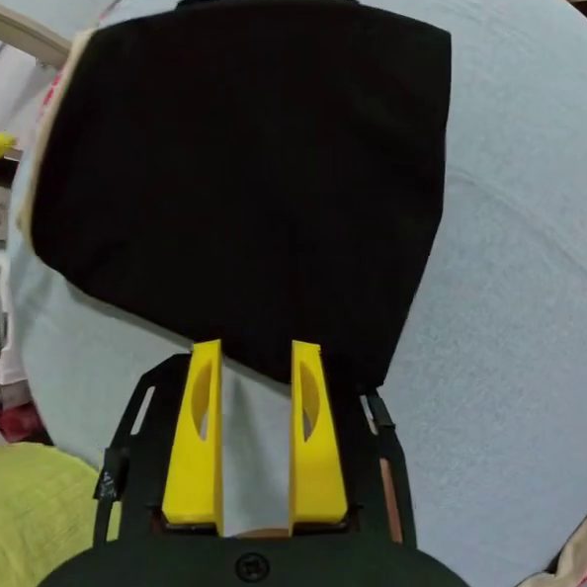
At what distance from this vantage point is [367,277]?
203 mm

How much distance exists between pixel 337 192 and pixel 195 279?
0.129 meters

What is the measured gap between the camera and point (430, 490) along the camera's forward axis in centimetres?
19.7

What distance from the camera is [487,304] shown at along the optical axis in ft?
0.651

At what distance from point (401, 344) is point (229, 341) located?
137mm

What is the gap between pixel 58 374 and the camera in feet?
0.826

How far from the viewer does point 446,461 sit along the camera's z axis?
0.197m

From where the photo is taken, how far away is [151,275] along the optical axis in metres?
0.218

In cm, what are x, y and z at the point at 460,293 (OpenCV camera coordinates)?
(13.3, -0.5, 20.2)

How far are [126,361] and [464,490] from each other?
0.364m

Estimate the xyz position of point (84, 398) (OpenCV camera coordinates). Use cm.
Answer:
(-24.6, 11.2, 24.6)

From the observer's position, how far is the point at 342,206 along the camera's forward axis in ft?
0.670

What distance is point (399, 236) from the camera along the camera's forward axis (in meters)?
0.202

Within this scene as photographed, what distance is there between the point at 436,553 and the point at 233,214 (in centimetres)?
39.7

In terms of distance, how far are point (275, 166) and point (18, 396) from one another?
2.143 m

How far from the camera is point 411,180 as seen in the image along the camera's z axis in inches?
7.90

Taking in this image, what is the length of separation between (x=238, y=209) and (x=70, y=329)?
23.7cm

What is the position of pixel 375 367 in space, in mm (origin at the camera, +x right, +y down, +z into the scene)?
(65, 55, 206)
